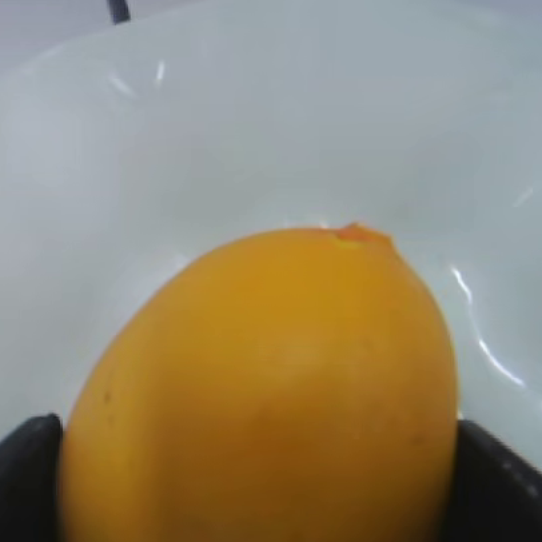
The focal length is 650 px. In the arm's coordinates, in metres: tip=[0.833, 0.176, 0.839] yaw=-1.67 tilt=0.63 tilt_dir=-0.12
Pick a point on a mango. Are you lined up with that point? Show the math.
Mango: at (259, 433)
Where the gripper would land, going straight down: (246, 463)
Gap right in the image ≈ 0.001 m
Gap up in the image ≈ 0.003 m
Image right, in the arm's axes = (cos(yaw), sin(yaw)) = (cos(-1.67), sin(-1.67)) = (-0.099, -0.995)
Image up, in the arm's axes = (-sin(yaw), cos(yaw)) = (0.995, -0.099)
Move = gap right × image right + gap up × image up = 0.001 × (-0.099, -0.995) + 0.003 × (0.995, -0.099) = (0.003, -0.001) m
Goal = tip + move = (0.833, 0.176) + (0.003, -0.001) = (0.836, 0.175) m
Length of the move = √(0.003² + (-0.001)²) = 0.003 m
Lined up (within 0.02 m)? 0.003 < 0.02, so yes
